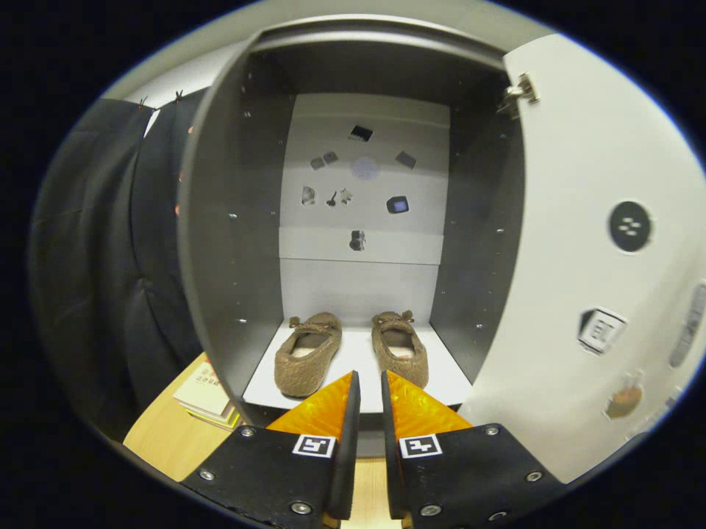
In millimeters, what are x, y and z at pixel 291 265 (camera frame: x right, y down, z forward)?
(-131, 2, 504)

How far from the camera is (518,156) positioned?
0.670 ft

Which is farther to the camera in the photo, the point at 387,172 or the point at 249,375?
the point at 387,172

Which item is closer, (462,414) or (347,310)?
(462,414)

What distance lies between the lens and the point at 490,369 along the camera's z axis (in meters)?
0.236

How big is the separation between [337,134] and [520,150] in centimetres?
37.9

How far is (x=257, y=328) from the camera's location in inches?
14.27

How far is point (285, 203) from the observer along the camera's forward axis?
1.563 feet

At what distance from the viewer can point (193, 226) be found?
0.191 metres

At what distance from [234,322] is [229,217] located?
6.08 inches

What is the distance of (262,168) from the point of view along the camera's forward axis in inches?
13.67

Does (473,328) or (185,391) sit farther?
(185,391)

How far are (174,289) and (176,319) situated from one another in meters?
0.145

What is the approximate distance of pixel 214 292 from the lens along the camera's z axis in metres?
0.236

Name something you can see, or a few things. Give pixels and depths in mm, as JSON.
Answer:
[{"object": "shoe cabinet", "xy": [229, 242], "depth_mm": 270}]

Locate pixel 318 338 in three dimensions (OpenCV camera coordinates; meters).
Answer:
(-0.057, 0.134, 0.365)

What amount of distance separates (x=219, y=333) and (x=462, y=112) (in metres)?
0.582

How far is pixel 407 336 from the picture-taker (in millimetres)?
366
